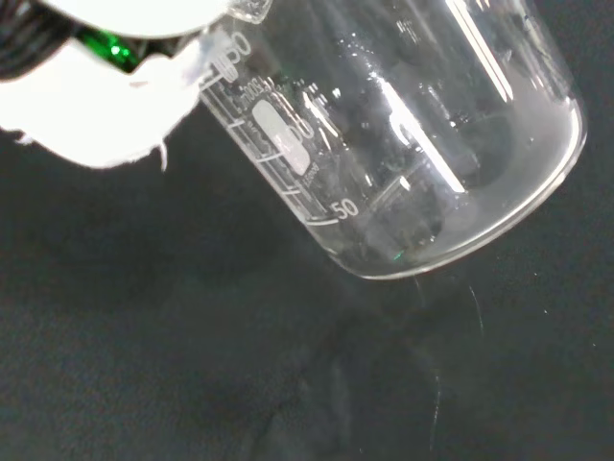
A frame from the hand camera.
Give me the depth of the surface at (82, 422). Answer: ~10.3 inches
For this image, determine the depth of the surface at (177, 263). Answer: ~10.8 inches
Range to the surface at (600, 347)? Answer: ~13.7 inches
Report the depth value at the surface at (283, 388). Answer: ~11.4 inches
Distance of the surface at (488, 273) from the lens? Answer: ~12.9 inches
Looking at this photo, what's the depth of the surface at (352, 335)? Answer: ~11.9 inches
